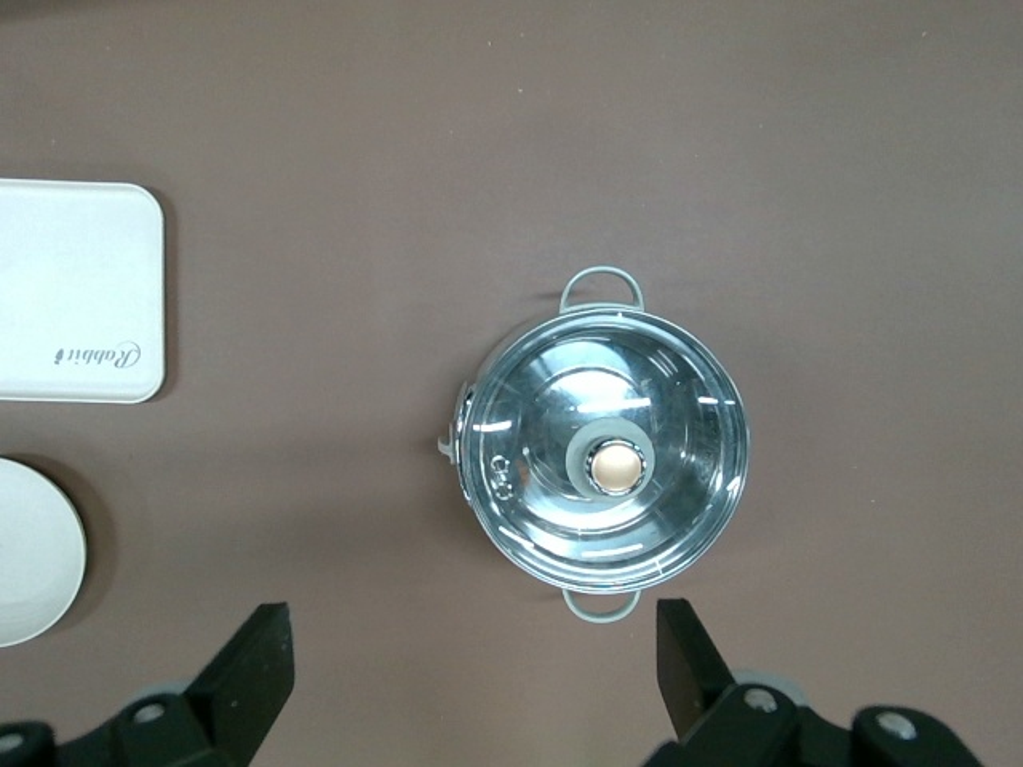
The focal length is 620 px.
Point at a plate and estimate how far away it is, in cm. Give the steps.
Position in the image: (29, 553)
Endpoints: (43, 475), (43, 631)
Span in pixels = 631 - 475 = 156 px
Physical span ≈ 16.1 cm
Distance from the camera = focal length * physical span / span in pixels = 620 * 16.1 / 156 = 64.0 cm
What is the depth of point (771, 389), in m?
0.647
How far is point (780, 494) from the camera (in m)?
0.656
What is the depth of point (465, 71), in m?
0.615
